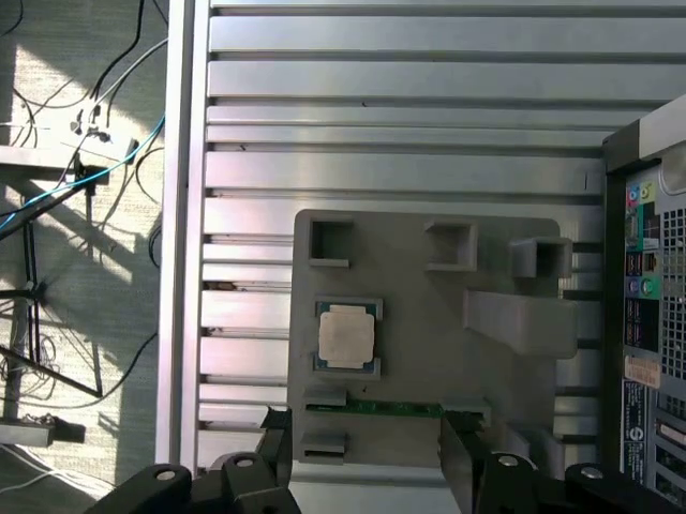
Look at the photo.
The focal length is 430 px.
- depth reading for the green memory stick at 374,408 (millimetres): 331
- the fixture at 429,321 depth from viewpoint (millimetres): 346
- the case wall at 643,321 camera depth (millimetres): 305
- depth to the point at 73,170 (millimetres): 1179
